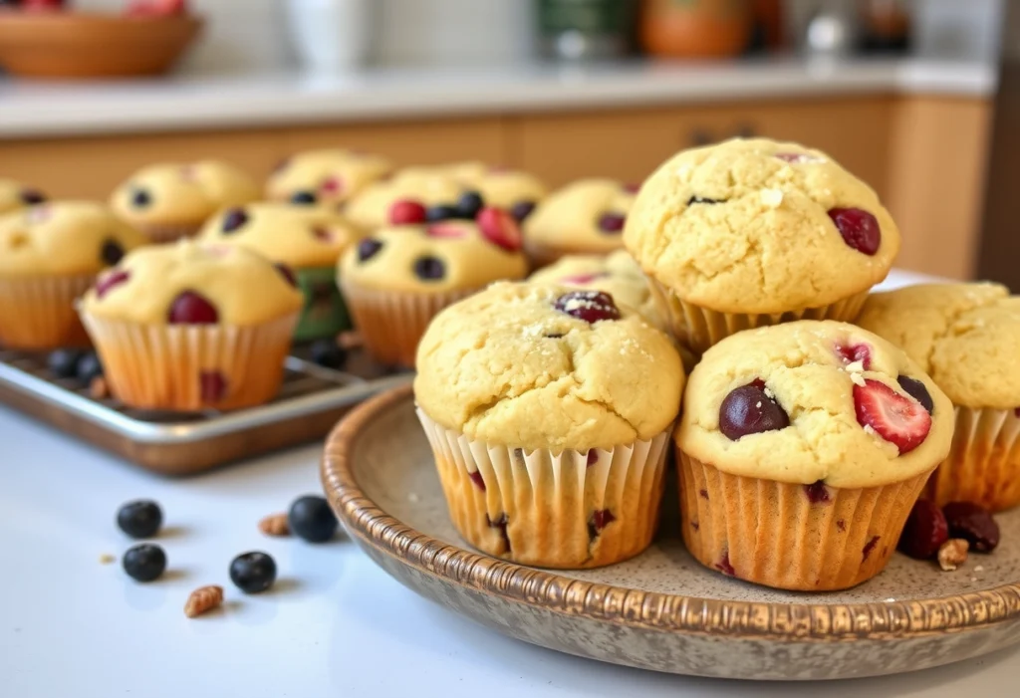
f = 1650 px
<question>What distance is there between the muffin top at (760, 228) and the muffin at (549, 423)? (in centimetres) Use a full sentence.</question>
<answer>The Euclidean distance from the muffin top at (760, 228) to the muffin at (549, 423) measures 8.6 cm.</answer>
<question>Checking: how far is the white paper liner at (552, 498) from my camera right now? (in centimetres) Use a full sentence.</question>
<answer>The distance from the camera to the white paper liner at (552, 498) comes out to 45.7 cm.</answer>
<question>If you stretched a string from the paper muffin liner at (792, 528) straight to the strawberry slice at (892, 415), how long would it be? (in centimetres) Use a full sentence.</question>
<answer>The distance separating the paper muffin liner at (792, 528) and the strawberry slice at (892, 415) is roughly 4.0 cm.</answer>
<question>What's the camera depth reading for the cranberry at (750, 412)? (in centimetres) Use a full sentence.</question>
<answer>In this image, the depth of the cranberry at (750, 412) is roughly 44.0 cm.</answer>
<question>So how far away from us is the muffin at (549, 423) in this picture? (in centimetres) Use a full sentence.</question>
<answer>The muffin at (549, 423) sits 44.7 cm from the camera.</answer>
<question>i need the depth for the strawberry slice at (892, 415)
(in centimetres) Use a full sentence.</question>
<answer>The z-distance from the camera to the strawberry slice at (892, 415) is 43.5 cm.</answer>
